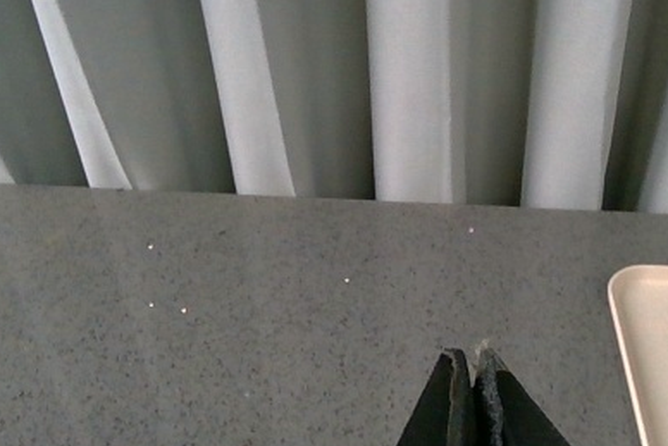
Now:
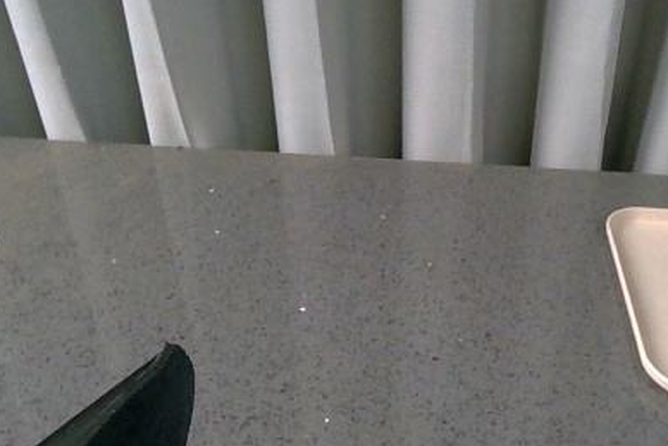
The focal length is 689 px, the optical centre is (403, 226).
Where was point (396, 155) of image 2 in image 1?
[368, 195]
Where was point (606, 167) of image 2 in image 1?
[608, 207]
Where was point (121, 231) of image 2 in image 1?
[39, 306]
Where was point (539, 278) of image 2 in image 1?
[529, 364]
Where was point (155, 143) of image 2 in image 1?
[93, 185]
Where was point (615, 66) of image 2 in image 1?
[617, 94]
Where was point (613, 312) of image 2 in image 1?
[618, 413]
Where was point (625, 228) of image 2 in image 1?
[630, 292]
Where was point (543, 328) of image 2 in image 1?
hidden
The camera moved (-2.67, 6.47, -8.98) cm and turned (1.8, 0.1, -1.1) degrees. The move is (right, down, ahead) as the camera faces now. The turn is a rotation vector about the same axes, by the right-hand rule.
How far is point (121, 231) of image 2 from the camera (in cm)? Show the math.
In image 1: (39, 306)
Lens distortion: small
Without the rotation = (39, 306) rotated by (-1.8, -0.1, 1.1) degrees = (34, 321)
Disparity in y = 321 - 231 = 90 px
Pixels from centre = 321 - 226 = 95 px
Depth = (focal length × move down - pixels from centre × move ahead) / disparity = (689 × 6.47 - 95 × (-8.98)) / 90 = (4457.83 - (-853.1)) / 90 = 5310.93 / 90 = 59.0 cm
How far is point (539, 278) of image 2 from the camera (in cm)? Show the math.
In image 1: (529, 364)
Lens distortion: small
Without the rotation = (529, 364) rotated by (-1.8, -0.1, 1.1) degrees = (526, 389)
Disparity in y = 389 - 278 = 111 px
Pixels from centre = 389 - 226 = 163 px
Depth = (focal length × move down - pixels from centre × move ahead) / disparity = (689 × 6.47 - 163 × (-8.98)) / 111 = (4457.83 - (-1463.74)) / 111 = 5921.57 / 111 = 53.3 cm
